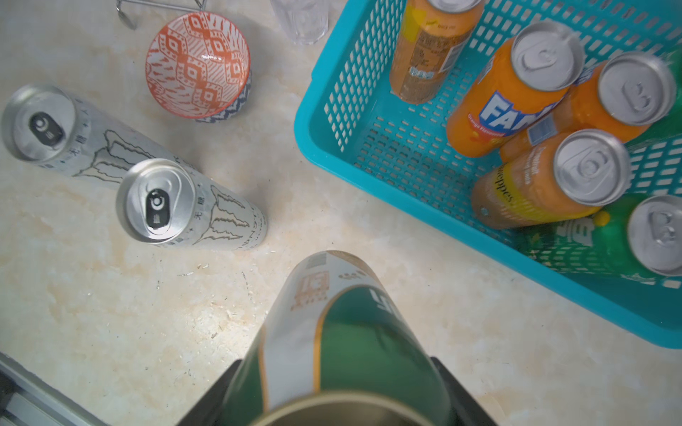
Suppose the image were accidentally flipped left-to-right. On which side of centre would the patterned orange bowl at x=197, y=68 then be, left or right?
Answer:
Right
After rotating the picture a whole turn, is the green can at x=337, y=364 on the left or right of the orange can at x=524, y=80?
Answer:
Left
